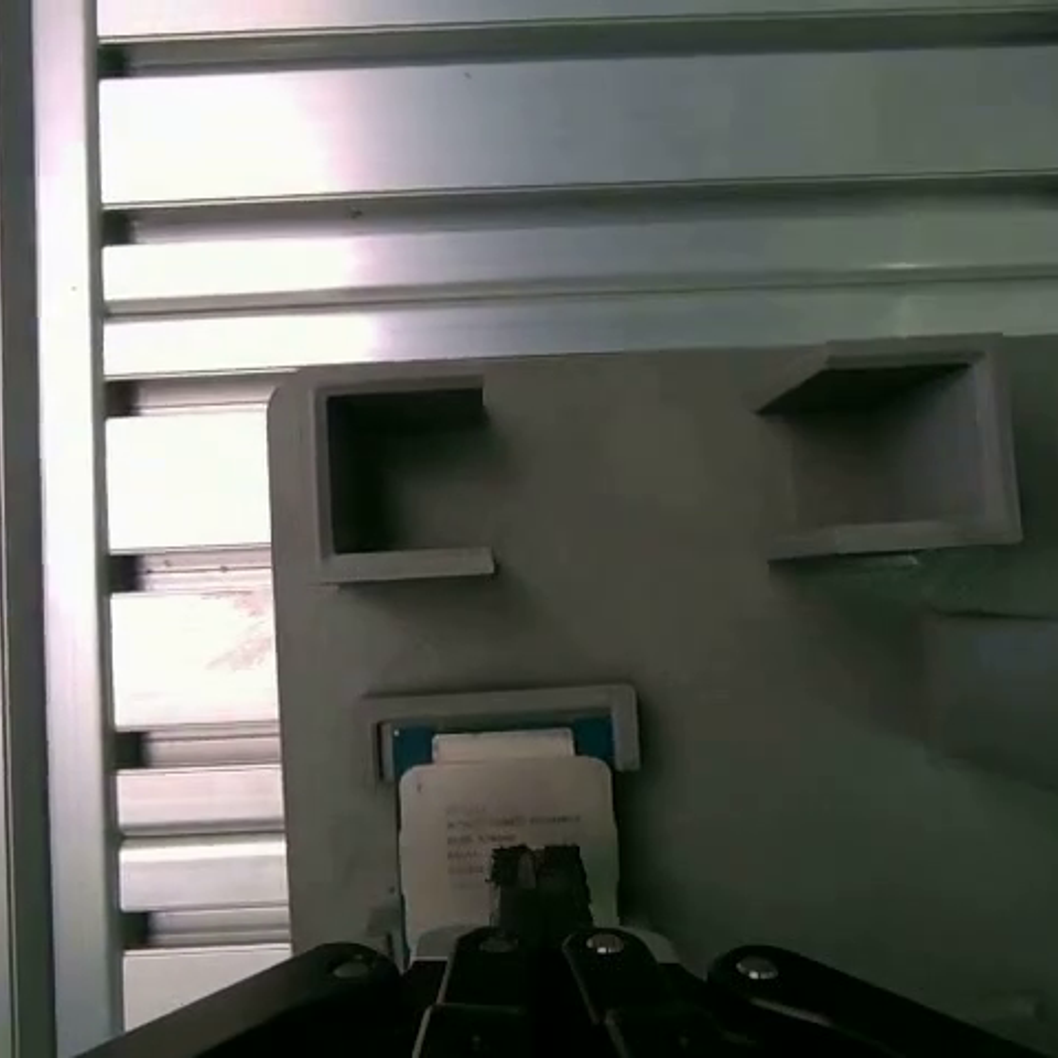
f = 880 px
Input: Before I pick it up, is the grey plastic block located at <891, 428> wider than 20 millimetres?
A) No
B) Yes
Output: B)
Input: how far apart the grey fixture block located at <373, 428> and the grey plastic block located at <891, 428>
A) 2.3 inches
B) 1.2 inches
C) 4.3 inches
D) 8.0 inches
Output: C)
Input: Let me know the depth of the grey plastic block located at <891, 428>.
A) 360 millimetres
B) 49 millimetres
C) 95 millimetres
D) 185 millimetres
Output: D)
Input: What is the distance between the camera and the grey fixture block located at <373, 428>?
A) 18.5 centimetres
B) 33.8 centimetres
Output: A)
